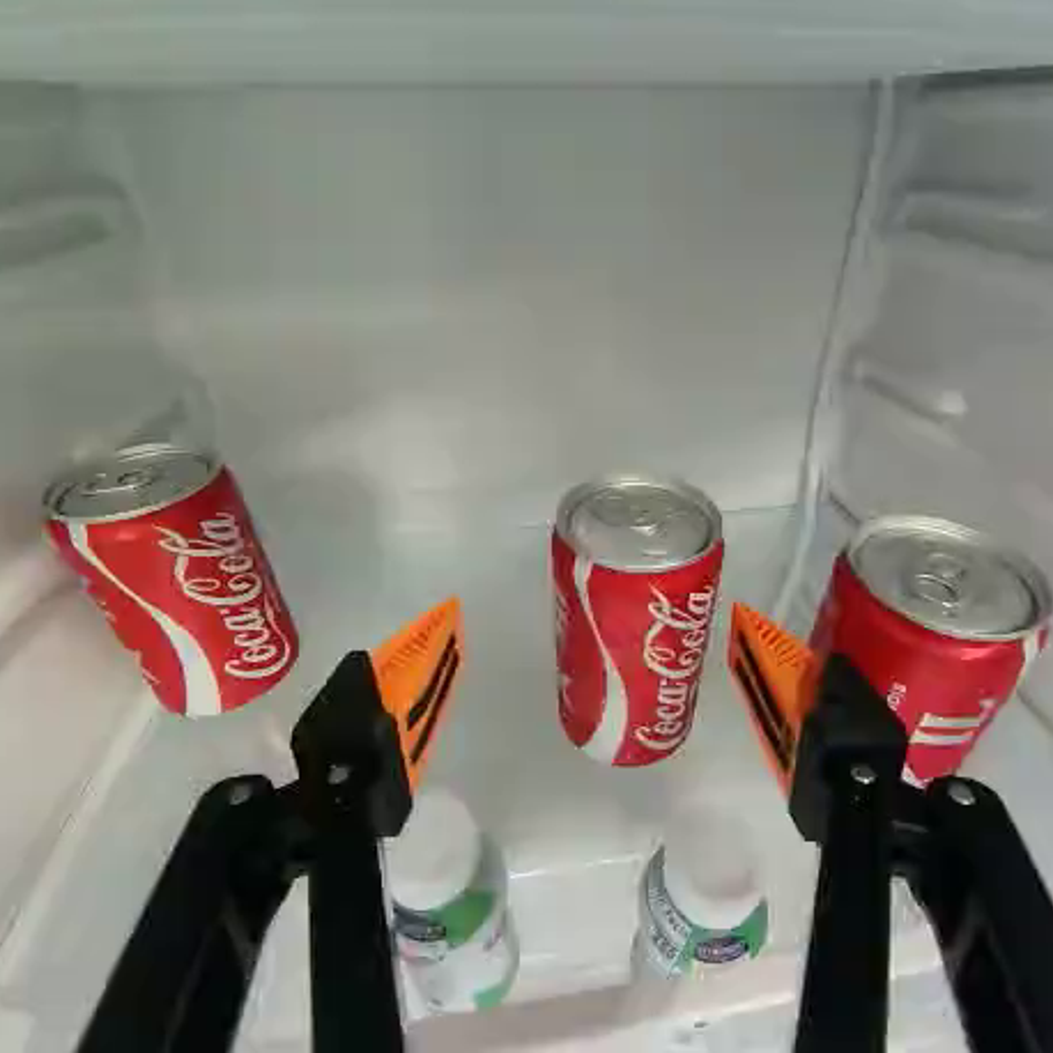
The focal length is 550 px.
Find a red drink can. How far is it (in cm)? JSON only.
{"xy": [638, 536], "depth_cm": 17.9}
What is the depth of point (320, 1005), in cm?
8.0
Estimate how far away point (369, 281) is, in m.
0.280
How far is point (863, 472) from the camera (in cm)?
34.6
